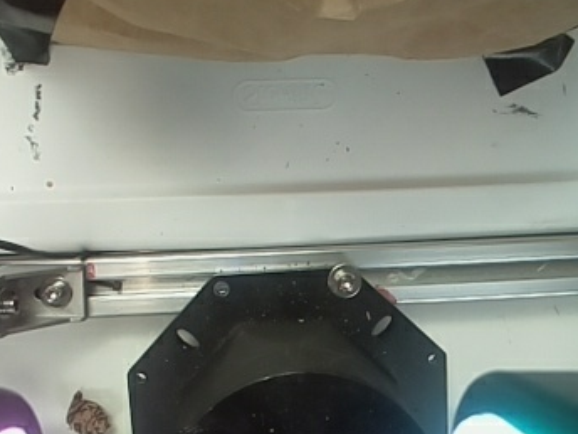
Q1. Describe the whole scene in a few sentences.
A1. A silvery metal rail runs across a scuffed white surface, with a black angular plate in front of it at the bottom of the view. Brown paper-like material with dark tape at its sides lies along the top. A small brown patterned object sits at the lower left, and purple and teal glows show in the bottom corners.

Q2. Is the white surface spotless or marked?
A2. It is marked with dark specks and scuffs.

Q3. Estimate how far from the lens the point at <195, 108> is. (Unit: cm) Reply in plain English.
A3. Somewhere near 24.8 cm.

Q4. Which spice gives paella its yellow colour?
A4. Saffron

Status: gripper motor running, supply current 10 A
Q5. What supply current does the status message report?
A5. 10 A

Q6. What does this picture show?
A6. It shows a close view of a black plate with a round opening in front of a metal rail, against a white surface with brown material along the top.

